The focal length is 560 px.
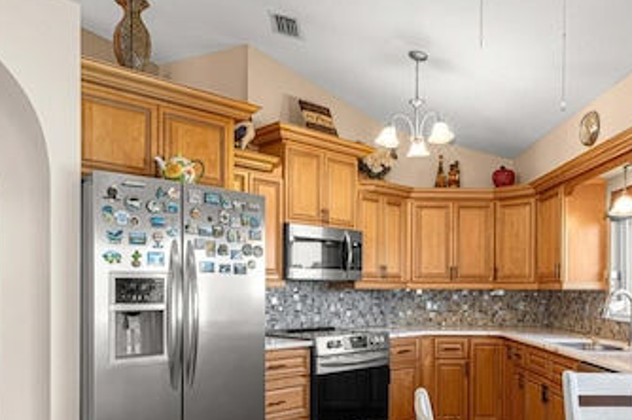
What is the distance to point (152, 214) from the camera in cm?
271

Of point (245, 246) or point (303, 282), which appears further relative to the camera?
point (303, 282)

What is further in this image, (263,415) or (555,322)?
(555,322)

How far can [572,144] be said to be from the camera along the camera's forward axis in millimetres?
4280

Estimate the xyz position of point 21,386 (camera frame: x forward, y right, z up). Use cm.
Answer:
(273, -142, -87)

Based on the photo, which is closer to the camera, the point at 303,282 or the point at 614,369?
the point at 614,369

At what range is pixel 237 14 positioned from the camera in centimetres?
389

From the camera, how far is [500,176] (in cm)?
517

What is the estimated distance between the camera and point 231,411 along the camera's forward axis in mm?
2907

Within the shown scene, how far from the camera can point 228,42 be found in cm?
442

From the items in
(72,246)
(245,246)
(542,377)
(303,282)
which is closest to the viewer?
(72,246)

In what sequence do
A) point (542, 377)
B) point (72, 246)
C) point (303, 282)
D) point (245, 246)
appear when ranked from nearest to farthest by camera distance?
point (72, 246) < point (245, 246) < point (542, 377) < point (303, 282)

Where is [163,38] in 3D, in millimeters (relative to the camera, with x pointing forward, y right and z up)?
(4495, -1132, 1267)

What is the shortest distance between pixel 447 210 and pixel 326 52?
1828 mm

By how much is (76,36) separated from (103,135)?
461mm

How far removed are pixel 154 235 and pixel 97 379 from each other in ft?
2.28

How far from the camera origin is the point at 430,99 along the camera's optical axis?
452 centimetres

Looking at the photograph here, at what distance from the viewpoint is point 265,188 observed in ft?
13.5

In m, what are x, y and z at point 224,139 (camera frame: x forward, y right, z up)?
(3.50, -0.54, 0.41)

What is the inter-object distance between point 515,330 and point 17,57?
13.7ft

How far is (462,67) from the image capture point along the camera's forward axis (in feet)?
12.5

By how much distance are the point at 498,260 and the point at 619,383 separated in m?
3.32

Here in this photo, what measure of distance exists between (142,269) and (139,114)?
35.7 inches
